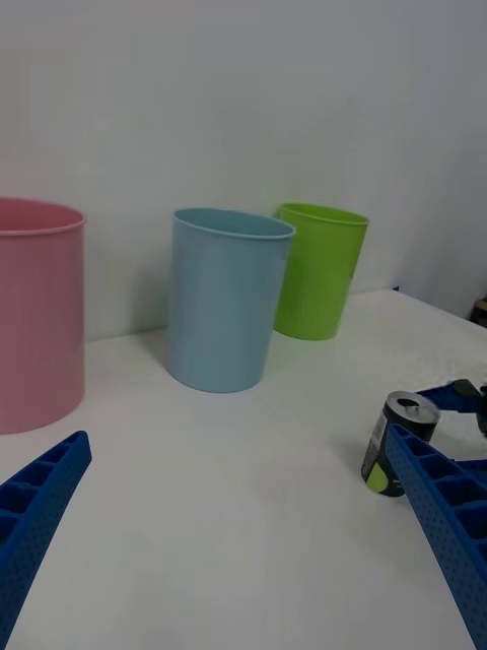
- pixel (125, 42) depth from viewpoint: 45.9 cm
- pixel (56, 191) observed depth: 49.0 cm
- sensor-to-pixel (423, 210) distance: 101.1 cm
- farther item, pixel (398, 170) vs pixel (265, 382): Pixel (398, 170)
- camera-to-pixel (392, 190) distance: 89.9 cm
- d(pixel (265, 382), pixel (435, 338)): 42.6 cm
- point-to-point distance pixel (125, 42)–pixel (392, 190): 64.8 cm
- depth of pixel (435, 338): 79.7 cm
